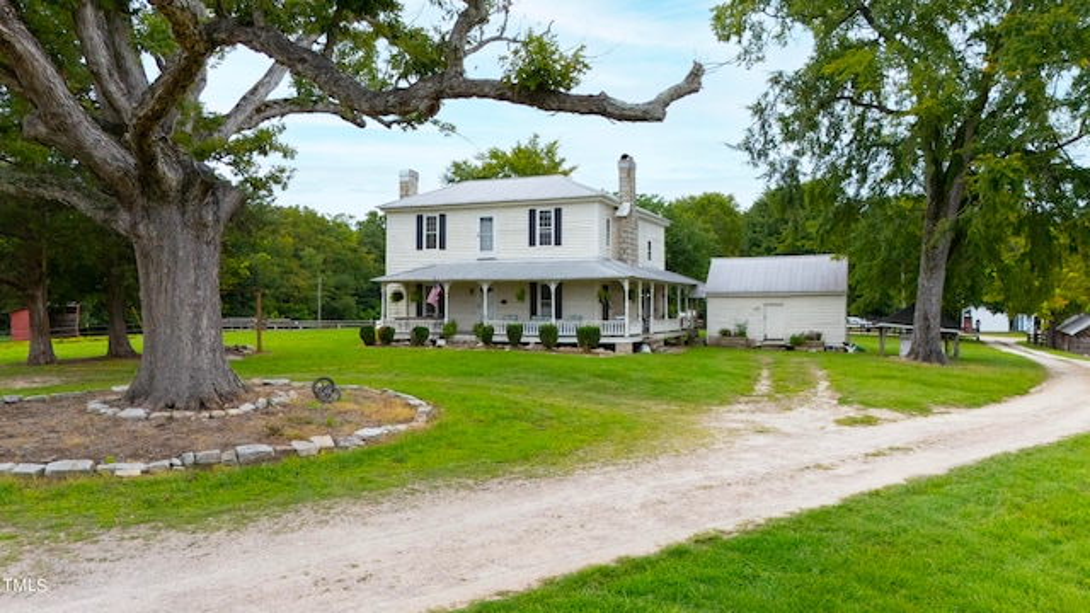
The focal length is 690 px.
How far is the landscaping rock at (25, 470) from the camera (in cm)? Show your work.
Edge pixels: (11, 468), (44, 469)
True span ≈ 33.9 cm
Span in pixels = √((44 − 11)² + (469 − 468)²) = 33 px
Distance = focal length × true span / span in pixels = 690 × 33.9 / 33 = 708.8 cm
